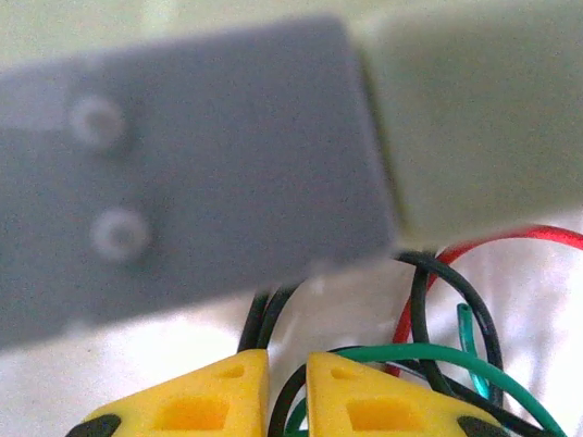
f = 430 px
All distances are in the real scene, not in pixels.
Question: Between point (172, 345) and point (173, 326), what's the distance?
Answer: Around 0.4 cm.

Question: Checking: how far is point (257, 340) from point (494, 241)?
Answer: Around 6.5 cm.

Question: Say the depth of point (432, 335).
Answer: Around 10.6 cm.

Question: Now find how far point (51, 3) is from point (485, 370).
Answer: Around 12.6 cm.

